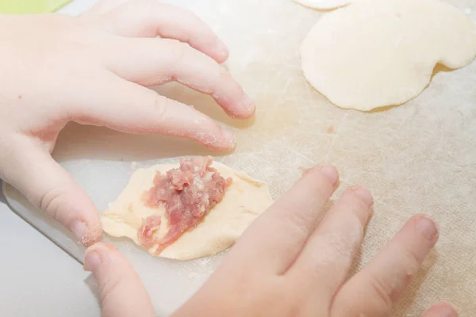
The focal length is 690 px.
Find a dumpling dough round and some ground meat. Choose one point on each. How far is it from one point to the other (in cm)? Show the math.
Dumpling dough round: at (207, 230), depth: about 32.5 cm
Ground meat: at (182, 200), depth: about 32.4 cm
Difference across the image: about 1.8 cm
Depth difference = 32.5 - 32.4 = 0.1 cm
Straight-line distance = sqrt(difference across the image^2 + depth difference^2) = sqrt(1.8^2 + 0.1^2) = 1.8 cm
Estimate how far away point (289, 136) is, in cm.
36.0
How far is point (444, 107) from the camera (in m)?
0.36
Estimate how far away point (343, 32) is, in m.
0.39
